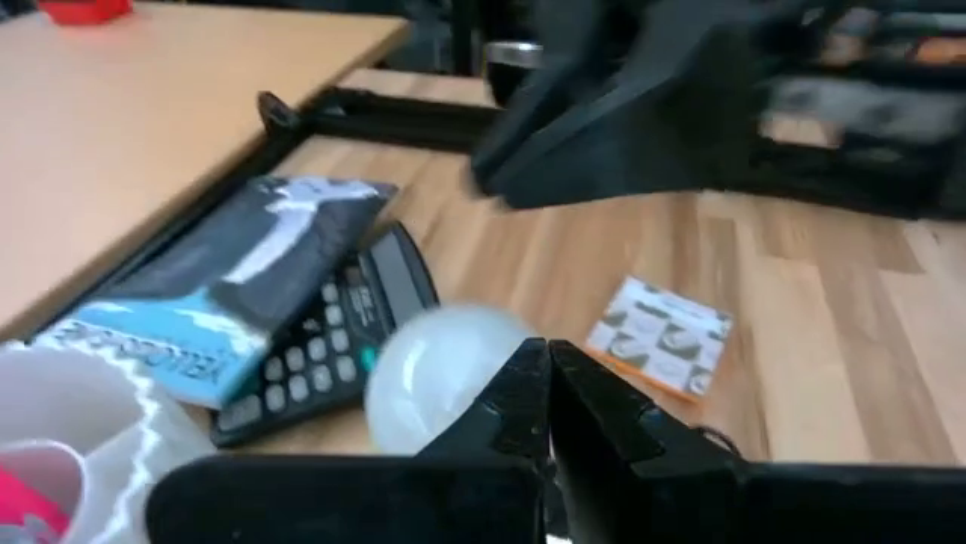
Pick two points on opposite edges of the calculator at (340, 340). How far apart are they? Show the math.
Actual span ≈ 13.8 cm
Opposite edges: (261, 435), (417, 250)
Span in the image = sqrt((417 - 261)^2 + (435 - 250)^2) = 242 px
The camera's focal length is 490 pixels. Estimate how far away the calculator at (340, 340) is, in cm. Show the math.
Depth = focal length * actual span / span in the image = 490 * 13.8 / 242 = 27.9 cm
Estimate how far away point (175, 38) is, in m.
0.796
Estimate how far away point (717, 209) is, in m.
0.416
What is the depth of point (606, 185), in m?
0.145
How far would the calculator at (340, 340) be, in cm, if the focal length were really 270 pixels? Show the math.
Depth = focal length * actual span / span in the image = 270 * 13.8 / 242 = 15.4 cm
